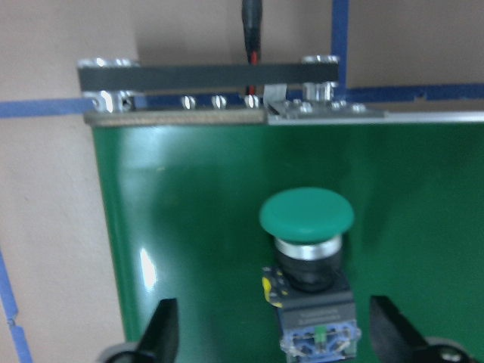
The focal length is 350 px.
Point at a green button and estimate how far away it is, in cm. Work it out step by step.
Position in the image: (301, 215)
Opposite edges: (259, 215), (353, 215)
Span in pixels = 353 − 259 = 94 px
Actual span ≈ 4.2 cm
Distance from the camera = focal length × actual span ÷ span in pixels = 350 × 4.2 ÷ 94 = 15.6 cm
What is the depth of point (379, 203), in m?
0.169
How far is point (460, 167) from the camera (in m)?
0.165
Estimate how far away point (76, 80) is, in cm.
21.2
